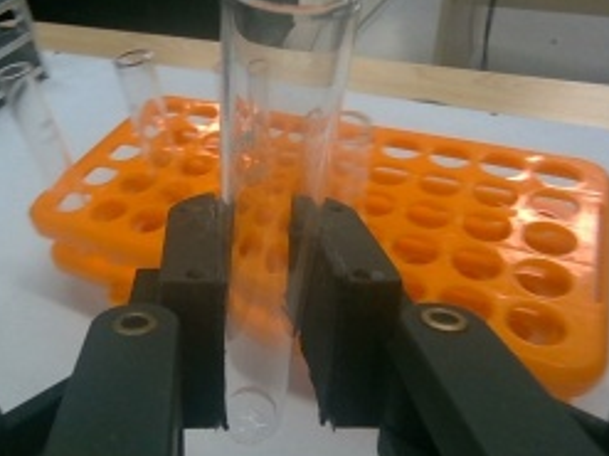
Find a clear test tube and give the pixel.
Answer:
(277, 136)

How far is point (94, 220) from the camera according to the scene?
237 mm

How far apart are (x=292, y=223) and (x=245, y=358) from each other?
0.028 m

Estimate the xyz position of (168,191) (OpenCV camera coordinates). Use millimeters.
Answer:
(-66, -18, 254)

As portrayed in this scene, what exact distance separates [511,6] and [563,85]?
1.117 metres

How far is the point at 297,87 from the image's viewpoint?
0.069 metres

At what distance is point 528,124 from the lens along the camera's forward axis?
1.238 ft

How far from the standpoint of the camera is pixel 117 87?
1.447 feet

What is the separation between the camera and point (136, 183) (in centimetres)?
26.2

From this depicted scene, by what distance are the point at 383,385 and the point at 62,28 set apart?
2.158 feet

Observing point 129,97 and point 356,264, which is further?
point 129,97

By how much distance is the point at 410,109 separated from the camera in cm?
39.6

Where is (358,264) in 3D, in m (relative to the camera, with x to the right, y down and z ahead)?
(0.008, 0.006, 0.084)

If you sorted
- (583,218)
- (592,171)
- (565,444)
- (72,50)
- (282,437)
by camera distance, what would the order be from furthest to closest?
1. (72,50)
2. (592,171)
3. (583,218)
4. (282,437)
5. (565,444)

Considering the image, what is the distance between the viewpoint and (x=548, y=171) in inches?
10.35

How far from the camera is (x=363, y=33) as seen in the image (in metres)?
2.222

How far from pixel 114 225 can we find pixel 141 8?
4.569 feet

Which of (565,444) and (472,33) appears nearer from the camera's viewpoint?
(565,444)
